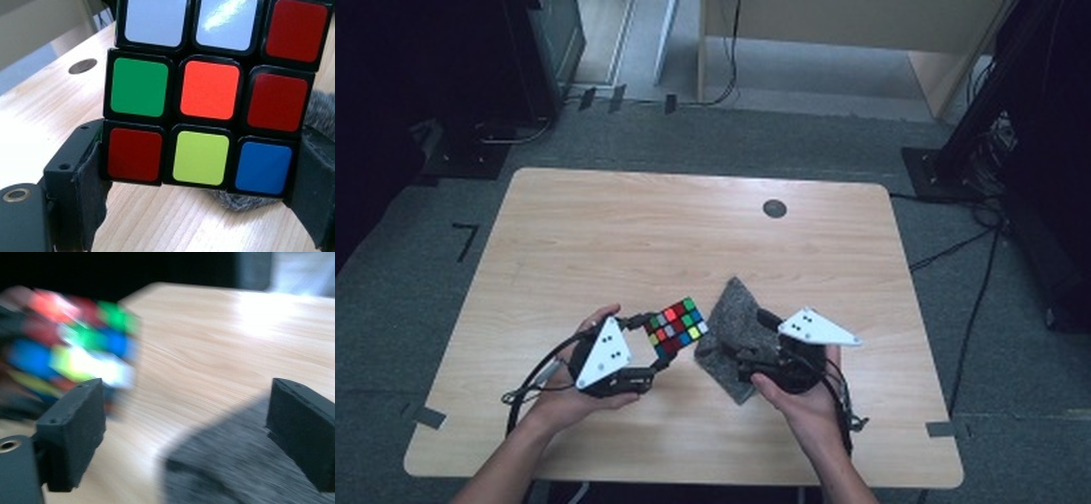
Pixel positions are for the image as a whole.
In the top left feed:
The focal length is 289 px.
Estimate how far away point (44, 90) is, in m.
0.43
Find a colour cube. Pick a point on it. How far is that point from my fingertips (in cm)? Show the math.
Where the fingertips would meet: pixel (188, 140), depth ≈ 11.2 cm
Colour cube: pixel (213, 84), depth ≈ 8.3 cm
Ahead = object depth − fingertip depth = 8.3 − 11.2 = -2.9 cm
Right of the fingertips ≈ 0.5 cm
Down from the fingertips ≈ -1.7 cm
Total distance = √(ahead² + right² + down²) = √((-2.9)² + 0.5² + (-1.7)²) = 3.4 cm
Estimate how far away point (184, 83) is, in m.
0.08
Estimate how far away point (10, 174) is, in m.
0.30
